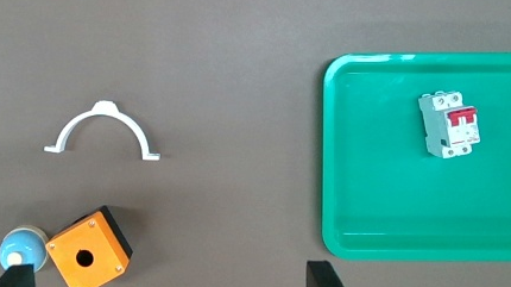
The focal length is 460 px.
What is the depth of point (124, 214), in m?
0.624
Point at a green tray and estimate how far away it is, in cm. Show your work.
Pixel: (500, 201)
Edges: (450, 54), (450, 260)
Span in the image = 260 − 54 = 206 px
Physical span ≈ 26.3 cm
Depth = focal length × physical span / span in the image = 460 × 26.3 / 206 = 58.7 cm
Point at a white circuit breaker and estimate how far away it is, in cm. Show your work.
Pixel: (450, 122)
Edges: (444, 93), (456, 155)
Span in the image = √((456 − 444)² + (155 − 93)²) = 63 px
Physical span ≈ 7.6 cm
Depth = focal length × physical span / span in the image = 460 × 7.6 / 63 = 55.5 cm
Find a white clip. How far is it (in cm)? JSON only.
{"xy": [105, 107], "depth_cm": 60.4}
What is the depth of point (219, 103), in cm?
61.2
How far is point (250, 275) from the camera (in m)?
0.622
